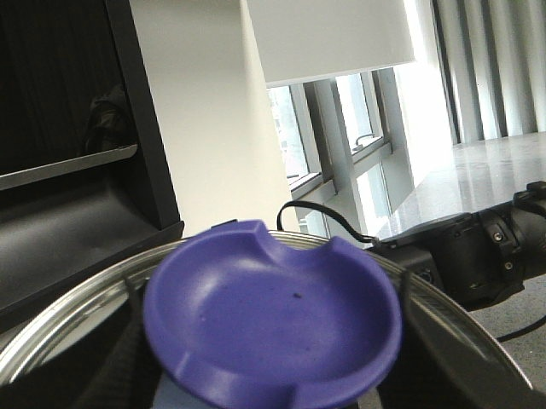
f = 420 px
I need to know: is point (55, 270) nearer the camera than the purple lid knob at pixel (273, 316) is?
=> Nope
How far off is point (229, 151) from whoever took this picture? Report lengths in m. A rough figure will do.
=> About 0.72m
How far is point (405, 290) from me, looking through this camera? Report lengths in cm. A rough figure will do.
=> About 11cm
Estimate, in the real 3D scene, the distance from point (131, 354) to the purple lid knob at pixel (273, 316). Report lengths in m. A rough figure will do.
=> About 0.03m
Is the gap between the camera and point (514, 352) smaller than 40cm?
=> Nope
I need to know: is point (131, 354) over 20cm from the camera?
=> Nope
